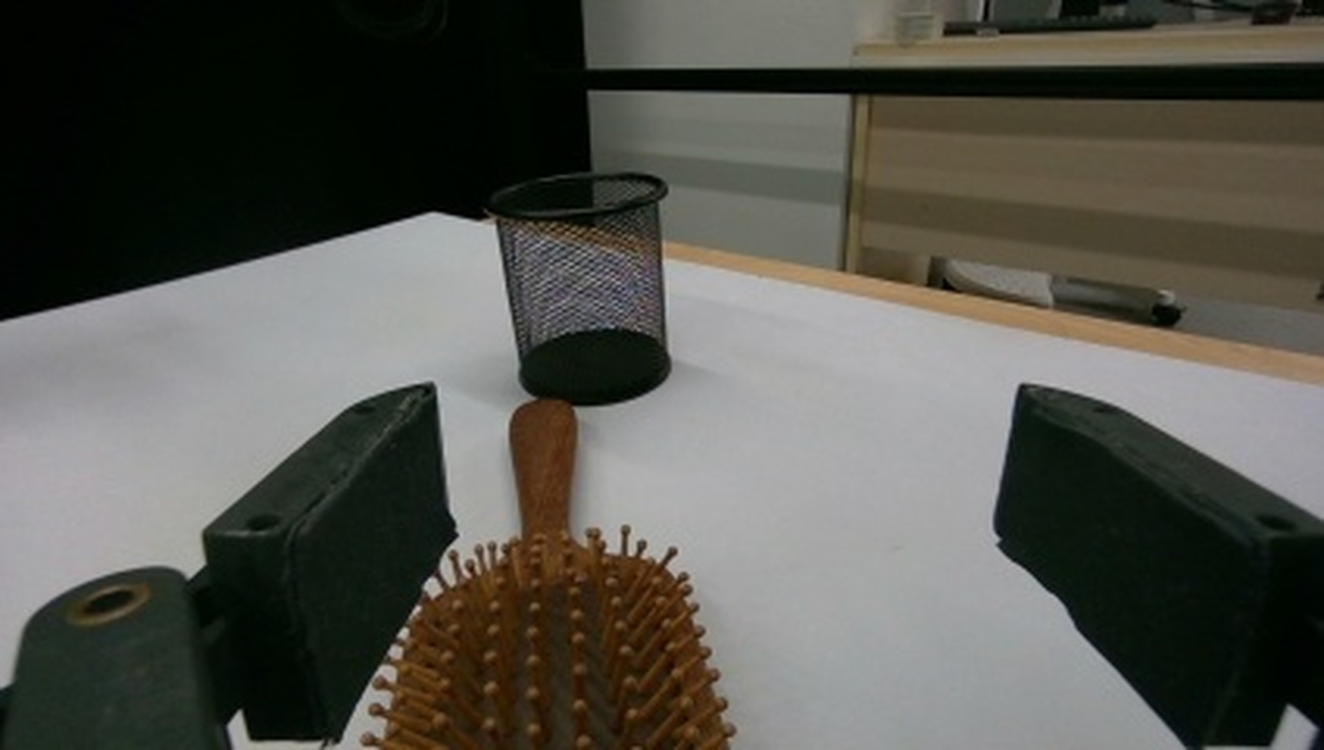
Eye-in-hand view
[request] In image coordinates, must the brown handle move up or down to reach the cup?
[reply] up
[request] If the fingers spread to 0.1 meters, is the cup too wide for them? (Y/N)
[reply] N
